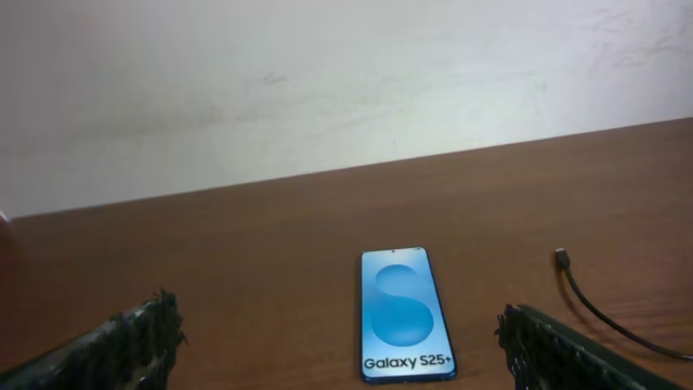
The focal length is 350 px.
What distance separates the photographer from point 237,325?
342 millimetres

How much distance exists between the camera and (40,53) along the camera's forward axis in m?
0.50

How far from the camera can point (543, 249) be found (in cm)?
38.5

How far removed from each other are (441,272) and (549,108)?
1.419 ft

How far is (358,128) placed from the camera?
0.60 meters

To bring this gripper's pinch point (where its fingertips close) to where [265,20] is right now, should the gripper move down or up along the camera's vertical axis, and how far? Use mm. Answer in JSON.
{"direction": "up", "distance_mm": 291}

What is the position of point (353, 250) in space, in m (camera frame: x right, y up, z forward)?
(0.008, -0.066, 0.424)

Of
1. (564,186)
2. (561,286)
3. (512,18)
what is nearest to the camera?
(561,286)

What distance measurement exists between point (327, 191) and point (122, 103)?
1.141ft

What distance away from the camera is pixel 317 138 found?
0.60 meters

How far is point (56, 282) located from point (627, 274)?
0.65 m

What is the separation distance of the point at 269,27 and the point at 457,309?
45.7cm

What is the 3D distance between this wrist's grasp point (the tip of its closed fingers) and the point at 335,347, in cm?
23.5

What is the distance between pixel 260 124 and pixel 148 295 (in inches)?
12.13

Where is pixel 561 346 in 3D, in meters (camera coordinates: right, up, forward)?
(0.044, -0.031, 0.072)

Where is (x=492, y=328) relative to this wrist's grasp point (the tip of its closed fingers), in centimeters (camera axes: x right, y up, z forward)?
(12.7, -8.2, 20.9)

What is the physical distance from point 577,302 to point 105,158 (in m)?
0.69

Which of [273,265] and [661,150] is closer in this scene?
[273,265]

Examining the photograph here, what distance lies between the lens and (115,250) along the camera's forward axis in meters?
0.48

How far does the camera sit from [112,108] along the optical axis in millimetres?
547

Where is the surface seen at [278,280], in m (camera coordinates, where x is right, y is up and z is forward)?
(-0.076, -0.094, 0.393)

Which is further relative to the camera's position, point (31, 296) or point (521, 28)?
point (521, 28)

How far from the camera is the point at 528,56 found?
575mm

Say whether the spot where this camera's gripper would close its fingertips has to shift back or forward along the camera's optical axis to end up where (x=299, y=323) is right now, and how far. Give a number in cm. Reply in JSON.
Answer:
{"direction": "forward", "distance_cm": 24.1}

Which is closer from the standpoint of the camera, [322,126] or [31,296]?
[31,296]

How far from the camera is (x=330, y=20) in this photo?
0.52 meters

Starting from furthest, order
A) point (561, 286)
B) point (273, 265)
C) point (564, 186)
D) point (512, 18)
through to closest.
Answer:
point (512, 18) > point (564, 186) > point (273, 265) > point (561, 286)
